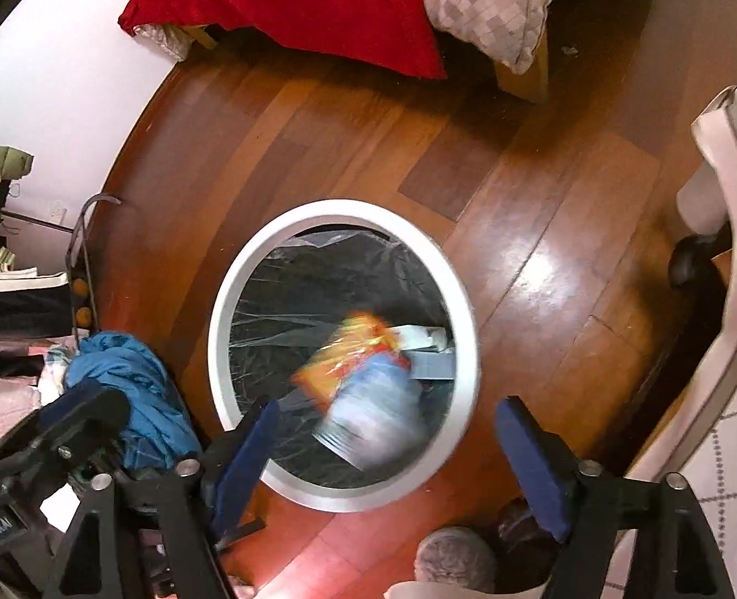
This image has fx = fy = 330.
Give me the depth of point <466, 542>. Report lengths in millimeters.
About 368 mm.
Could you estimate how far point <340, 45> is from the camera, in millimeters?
About 486 mm.
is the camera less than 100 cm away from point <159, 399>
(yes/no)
Yes.
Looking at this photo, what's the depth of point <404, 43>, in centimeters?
About 39.1 cm.
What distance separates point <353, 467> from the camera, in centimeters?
About 27.1 cm.
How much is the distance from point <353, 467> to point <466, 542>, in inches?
About 10.5 in.
